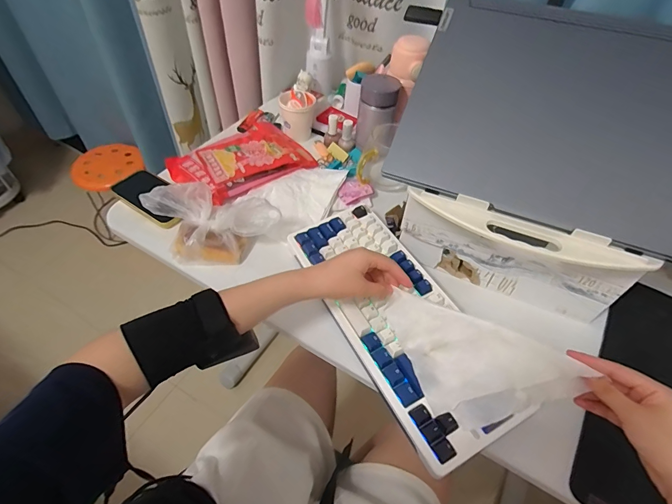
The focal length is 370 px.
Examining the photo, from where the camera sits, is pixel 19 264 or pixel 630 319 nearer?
pixel 630 319

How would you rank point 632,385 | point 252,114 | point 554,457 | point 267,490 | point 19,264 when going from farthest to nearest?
1. point 19,264
2. point 252,114
3. point 267,490
4. point 554,457
5. point 632,385

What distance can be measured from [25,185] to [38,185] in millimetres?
52

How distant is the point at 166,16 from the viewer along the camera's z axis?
88.4cm

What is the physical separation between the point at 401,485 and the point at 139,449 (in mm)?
915

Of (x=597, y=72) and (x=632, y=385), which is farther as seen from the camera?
(x=597, y=72)

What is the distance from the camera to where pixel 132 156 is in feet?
5.02

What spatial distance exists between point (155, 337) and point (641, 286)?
2.145 ft

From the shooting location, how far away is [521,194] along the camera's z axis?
17.95 inches

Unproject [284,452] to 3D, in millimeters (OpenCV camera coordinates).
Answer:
(-76, 293, 533)

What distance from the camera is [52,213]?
1531 mm

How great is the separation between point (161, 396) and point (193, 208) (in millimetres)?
862

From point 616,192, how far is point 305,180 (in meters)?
0.45

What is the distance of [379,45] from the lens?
31.05 inches

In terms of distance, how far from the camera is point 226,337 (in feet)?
1.25

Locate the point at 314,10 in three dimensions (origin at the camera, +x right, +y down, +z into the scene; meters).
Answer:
(-0.038, -0.416, 0.649)

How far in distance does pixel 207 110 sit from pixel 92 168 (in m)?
0.69

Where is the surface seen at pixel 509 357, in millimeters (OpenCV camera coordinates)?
(185, 113, 397)

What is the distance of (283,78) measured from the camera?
87.6 centimetres

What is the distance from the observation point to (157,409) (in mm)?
1140

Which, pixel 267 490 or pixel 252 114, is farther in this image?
pixel 252 114

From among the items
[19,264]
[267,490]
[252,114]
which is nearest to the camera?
[267,490]

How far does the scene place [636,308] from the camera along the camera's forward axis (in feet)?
1.73
